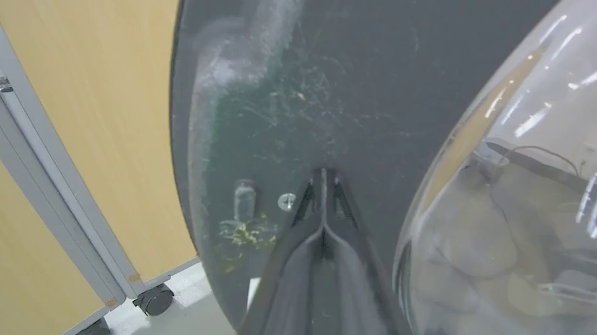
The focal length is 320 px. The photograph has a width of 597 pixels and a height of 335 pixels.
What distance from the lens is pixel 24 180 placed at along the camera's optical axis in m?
0.421

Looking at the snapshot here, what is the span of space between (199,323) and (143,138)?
42.1 centimetres

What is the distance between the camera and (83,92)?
1.292 ft

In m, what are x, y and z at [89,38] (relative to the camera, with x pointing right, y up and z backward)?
(-0.234, 0.144, -0.365)

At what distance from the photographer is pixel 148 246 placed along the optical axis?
0.581m

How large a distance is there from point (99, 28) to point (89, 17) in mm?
14

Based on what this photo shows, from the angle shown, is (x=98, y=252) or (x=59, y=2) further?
(x=98, y=252)

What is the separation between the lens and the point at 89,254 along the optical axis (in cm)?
53.0

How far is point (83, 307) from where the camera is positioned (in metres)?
0.580

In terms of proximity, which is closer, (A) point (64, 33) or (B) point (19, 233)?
(A) point (64, 33)

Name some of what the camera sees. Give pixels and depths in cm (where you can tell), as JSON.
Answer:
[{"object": "yellow partition panel", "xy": [82, 98], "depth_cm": 39.7}, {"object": "glass bowl", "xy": [566, 194]}, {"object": "washing machine door", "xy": [321, 66]}]

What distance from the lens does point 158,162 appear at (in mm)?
497

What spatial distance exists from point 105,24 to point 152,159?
0.639ft

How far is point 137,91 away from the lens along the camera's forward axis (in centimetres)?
42.3

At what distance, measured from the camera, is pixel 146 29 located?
38.8 cm

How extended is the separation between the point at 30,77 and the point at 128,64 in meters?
0.098

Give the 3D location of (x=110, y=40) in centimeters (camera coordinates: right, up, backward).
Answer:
(-21.7, 14.6, -37.6)

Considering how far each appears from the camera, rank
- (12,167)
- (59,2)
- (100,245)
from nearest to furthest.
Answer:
1. (59,2)
2. (12,167)
3. (100,245)
